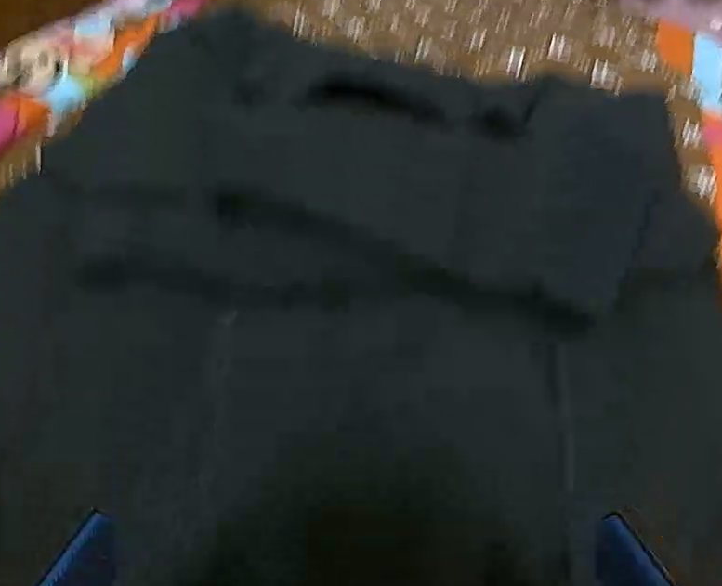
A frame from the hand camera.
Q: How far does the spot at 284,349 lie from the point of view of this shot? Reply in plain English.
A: Measured from the camera, the spot at 284,349 is 27.7 cm away.
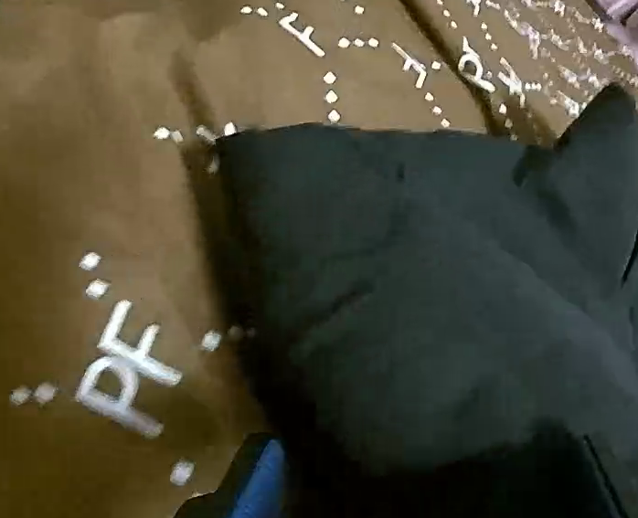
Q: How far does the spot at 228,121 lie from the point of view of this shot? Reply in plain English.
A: Measured from the camera, the spot at 228,121 is 19.7 cm away.
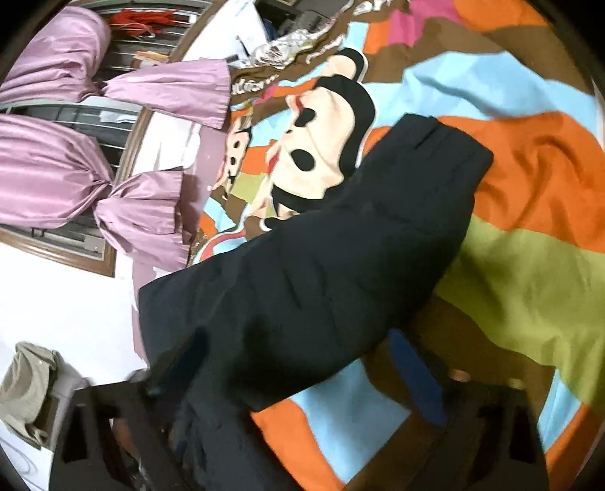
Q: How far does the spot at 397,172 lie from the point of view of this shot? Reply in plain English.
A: Measured from the camera, the spot at 397,172 is 16.7 cm away.
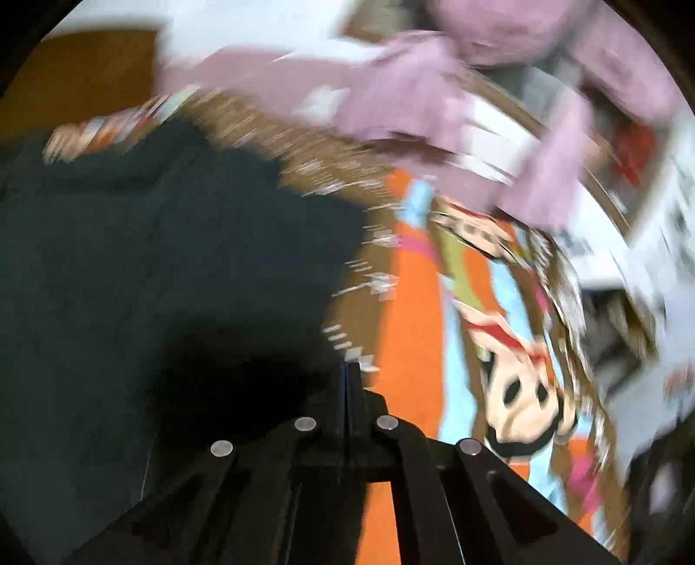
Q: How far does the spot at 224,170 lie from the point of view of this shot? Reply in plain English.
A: Measured from the camera, the spot at 224,170 is 30.0 cm away.
